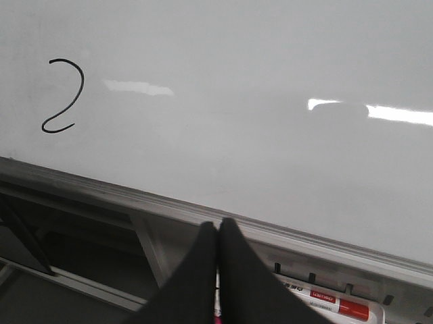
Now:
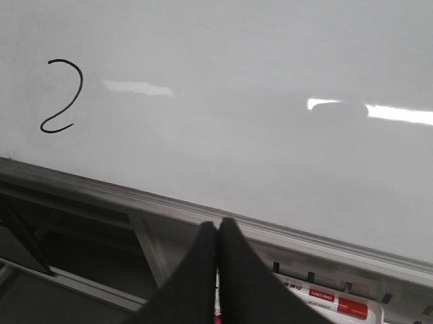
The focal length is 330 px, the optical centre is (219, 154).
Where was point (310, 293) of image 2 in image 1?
[312, 295]
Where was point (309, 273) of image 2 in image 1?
[310, 274]
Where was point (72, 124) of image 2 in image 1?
[73, 124]
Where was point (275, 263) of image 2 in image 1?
[276, 264]
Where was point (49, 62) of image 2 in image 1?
[50, 62]
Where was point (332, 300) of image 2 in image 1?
[333, 301]
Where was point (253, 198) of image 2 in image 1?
[254, 198]
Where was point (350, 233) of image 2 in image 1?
[351, 234]
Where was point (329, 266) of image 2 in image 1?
[330, 268]
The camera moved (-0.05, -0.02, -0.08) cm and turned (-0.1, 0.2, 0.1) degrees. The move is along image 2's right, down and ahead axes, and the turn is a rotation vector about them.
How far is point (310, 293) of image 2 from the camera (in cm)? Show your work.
In image 1: (312, 295)
Lens distortion: small
Without the rotation = (312, 295) rotated by (0.1, -0.2, -0.1) degrees = (311, 294)
Shift in x = 311 - 310 = 1 px, too small to triangulate
Estimated depth ~ 38.8 cm
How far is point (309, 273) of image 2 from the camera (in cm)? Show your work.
In image 1: (310, 274)
Lens distortion: small
Without the rotation = (310, 274) rotated by (0.1, -0.2, -0.1) degrees = (309, 273)
Shift in x = 309 - 309 = 0 px, too small to triangulate
Estimated depth ~ 37.7 cm
